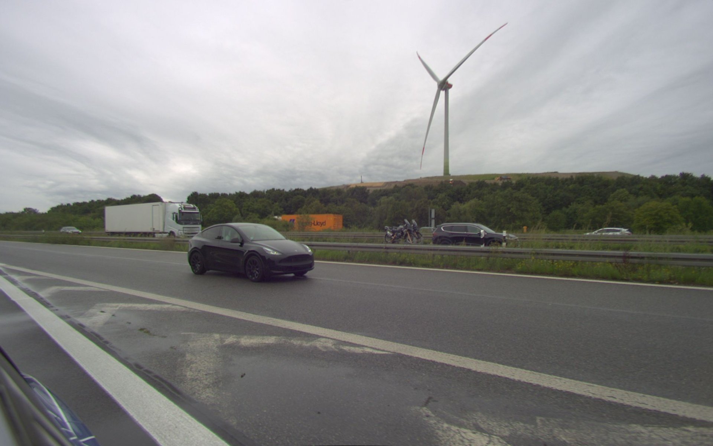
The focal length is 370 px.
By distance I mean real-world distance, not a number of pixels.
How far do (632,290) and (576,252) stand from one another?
3082mm

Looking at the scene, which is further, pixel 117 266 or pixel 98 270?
pixel 117 266

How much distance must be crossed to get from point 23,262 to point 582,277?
70.4 ft

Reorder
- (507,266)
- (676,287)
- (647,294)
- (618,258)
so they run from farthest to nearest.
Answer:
1. (507,266)
2. (618,258)
3. (676,287)
4. (647,294)

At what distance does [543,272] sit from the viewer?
11.1m

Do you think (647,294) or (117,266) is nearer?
(647,294)

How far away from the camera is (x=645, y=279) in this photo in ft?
31.7

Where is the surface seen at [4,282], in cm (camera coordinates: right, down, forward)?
(-943, 161, 1008)

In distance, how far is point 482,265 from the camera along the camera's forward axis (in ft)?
40.1

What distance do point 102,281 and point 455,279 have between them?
9.61 metres

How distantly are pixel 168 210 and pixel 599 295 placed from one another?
38067 mm

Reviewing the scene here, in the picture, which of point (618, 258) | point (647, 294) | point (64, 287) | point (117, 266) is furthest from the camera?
point (117, 266)

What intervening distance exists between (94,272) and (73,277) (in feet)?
4.53

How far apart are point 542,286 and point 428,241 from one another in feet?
21.6

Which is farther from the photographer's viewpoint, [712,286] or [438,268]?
[438,268]

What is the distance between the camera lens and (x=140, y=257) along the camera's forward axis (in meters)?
17.9

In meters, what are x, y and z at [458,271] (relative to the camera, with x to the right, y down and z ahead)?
(3.36, 1.51, 11.55)

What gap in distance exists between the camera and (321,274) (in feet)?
36.6

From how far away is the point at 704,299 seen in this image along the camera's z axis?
7.03 metres

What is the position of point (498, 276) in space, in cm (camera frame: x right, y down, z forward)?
(416, 149, 1046)

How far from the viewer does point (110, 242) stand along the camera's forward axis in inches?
1140

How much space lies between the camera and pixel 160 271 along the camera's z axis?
12.4 meters

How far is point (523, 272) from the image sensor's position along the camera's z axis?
36.3 ft
